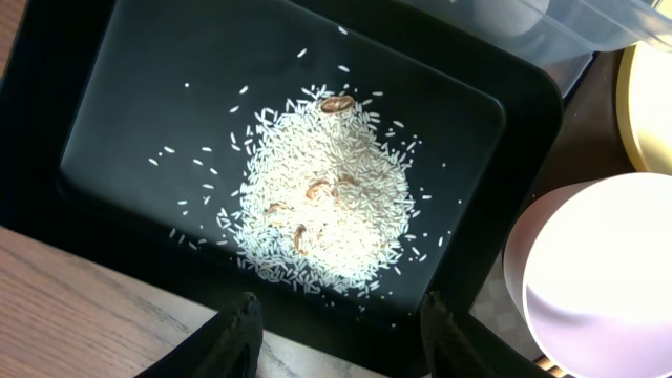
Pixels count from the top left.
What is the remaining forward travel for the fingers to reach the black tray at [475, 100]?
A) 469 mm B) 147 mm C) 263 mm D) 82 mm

B)

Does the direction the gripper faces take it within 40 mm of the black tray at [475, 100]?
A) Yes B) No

B)

